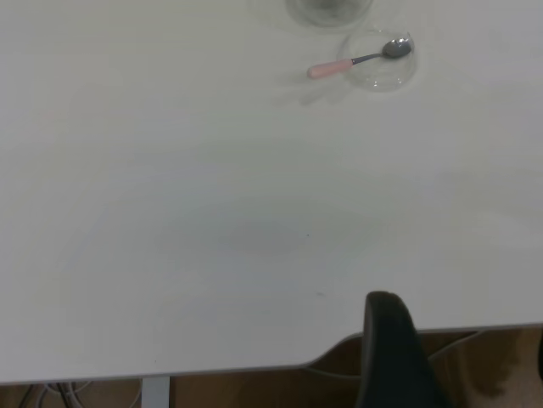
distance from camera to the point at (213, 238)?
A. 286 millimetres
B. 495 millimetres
B

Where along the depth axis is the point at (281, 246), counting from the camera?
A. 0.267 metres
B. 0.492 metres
B

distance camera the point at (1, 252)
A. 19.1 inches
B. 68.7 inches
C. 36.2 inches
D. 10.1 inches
A

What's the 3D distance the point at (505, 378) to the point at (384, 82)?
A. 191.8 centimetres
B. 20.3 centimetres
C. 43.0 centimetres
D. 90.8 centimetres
D

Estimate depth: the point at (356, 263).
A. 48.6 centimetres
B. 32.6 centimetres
A

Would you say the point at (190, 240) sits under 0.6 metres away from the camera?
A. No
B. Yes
B

